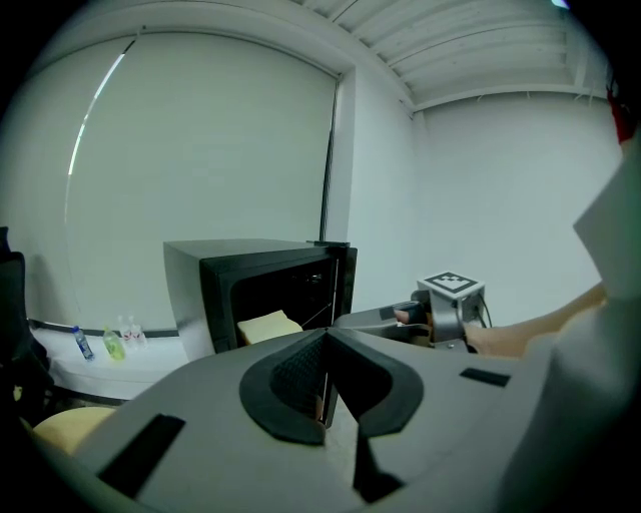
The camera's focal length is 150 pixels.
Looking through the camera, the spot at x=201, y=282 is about 14.2 cm away.
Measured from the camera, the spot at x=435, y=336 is 10.9 cm away.
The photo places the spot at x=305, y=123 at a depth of 88.2 cm.
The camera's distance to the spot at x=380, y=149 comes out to 102.2 cm.
